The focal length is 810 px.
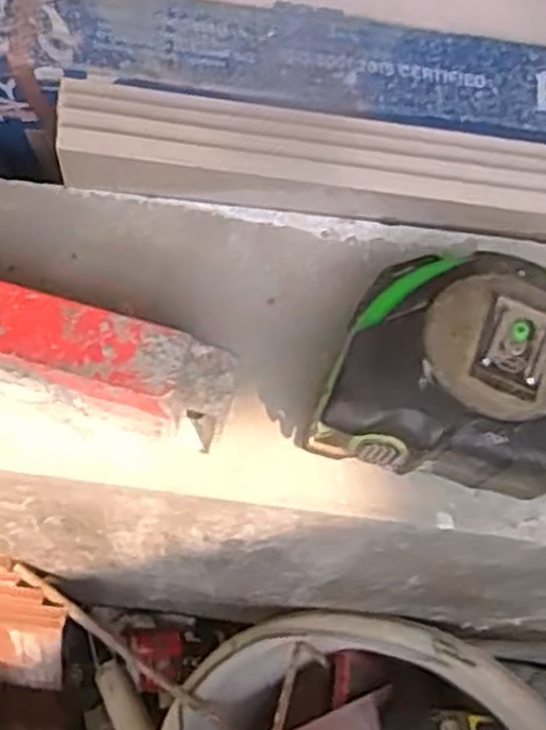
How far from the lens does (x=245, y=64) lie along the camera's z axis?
29.2cm

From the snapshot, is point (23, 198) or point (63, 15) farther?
point (23, 198)

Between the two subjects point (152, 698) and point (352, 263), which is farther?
point (152, 698)

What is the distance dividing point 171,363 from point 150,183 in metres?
0.112

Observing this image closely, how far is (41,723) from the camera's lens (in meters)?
0.676

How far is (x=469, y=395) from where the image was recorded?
264mm

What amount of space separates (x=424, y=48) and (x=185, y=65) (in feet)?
0.294

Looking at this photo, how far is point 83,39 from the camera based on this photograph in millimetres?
280

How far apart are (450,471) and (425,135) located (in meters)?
0.119

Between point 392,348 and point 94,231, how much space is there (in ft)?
0.429

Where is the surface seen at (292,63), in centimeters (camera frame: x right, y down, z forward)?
(0.7, -11.1, 29.5)

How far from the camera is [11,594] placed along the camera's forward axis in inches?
20.08

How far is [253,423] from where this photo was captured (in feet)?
0.975

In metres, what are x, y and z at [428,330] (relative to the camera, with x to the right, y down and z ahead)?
(0.050, -0.012, 0.271)

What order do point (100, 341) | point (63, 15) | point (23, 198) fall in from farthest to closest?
point (23, 198)
point (63, 15)
point (100, 341)

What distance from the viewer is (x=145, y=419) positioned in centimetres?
26.2

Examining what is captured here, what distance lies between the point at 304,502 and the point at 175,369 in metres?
0.077

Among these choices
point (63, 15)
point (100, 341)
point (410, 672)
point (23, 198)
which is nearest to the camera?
point (100, 341)

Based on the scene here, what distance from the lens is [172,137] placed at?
27.3cm

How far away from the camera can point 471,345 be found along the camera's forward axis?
0.271 metres

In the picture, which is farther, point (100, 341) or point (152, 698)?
point (152, 698)

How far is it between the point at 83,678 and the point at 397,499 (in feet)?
1.838

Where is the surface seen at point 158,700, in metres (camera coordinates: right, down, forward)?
(-0.102, 0.295, 0.721)
